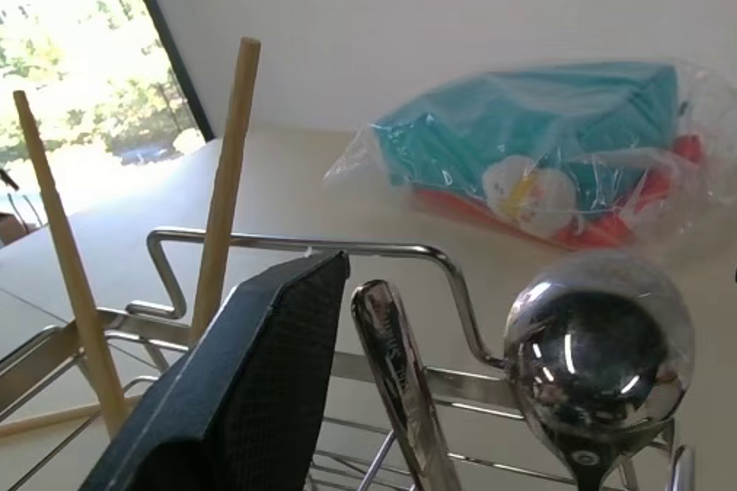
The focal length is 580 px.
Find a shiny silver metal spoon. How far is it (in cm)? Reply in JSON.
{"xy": [596, 357], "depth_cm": 10.8}
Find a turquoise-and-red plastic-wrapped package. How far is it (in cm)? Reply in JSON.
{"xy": [557, 147], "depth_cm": 42.1}
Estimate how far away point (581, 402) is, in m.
0.11
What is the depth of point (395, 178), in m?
0.53
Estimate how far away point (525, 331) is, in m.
0.11
